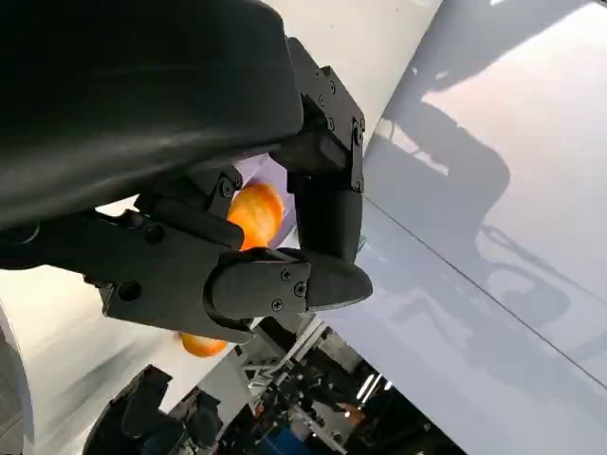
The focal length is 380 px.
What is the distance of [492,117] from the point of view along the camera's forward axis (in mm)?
504

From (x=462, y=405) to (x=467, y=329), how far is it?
182mm

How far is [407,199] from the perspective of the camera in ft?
2.068

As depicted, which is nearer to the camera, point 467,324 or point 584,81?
point 584,81

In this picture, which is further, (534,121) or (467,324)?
(467,324)

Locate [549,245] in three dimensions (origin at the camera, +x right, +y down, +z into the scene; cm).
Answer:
(34.2, 2.4, 52.6)

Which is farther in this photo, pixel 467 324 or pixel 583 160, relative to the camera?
pixel 467 324

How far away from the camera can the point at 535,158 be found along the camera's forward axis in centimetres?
49.4

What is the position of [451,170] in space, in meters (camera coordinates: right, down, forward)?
(0.217, -0.090, 0.566)

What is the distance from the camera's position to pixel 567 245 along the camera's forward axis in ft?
1.682

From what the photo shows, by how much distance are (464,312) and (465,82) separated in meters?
0.378

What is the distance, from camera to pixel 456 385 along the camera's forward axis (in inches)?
28.14

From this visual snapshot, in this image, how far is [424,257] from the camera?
0.653 m

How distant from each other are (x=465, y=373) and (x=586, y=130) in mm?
465

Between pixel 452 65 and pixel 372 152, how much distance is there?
0.593 feet

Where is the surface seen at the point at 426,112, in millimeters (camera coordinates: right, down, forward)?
(175, -175, 555)

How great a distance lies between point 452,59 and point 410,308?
1.428 ft

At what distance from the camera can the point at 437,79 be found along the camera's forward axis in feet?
1.726

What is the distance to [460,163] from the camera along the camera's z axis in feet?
1.821

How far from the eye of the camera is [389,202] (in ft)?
2.138

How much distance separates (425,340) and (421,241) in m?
0.210
